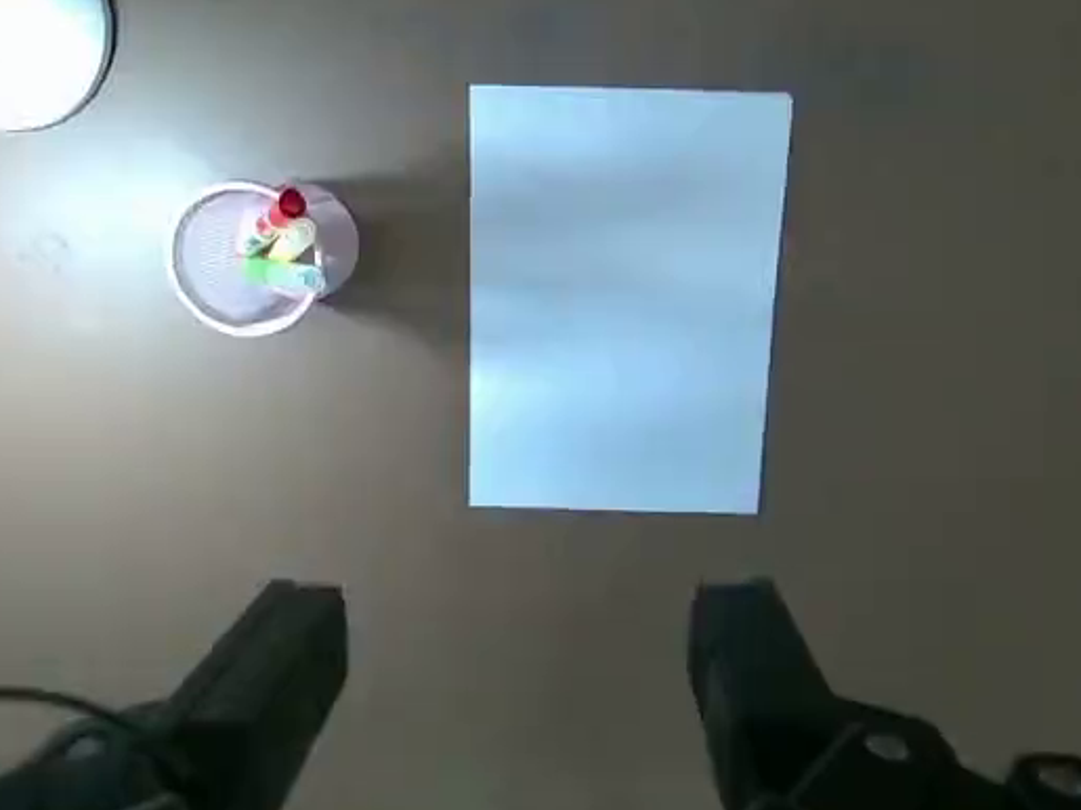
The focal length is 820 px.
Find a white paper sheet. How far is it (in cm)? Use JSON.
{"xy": [626, 301], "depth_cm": 56.4}
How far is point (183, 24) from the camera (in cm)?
52.1
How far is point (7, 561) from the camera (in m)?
0.603
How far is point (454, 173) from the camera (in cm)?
54.4
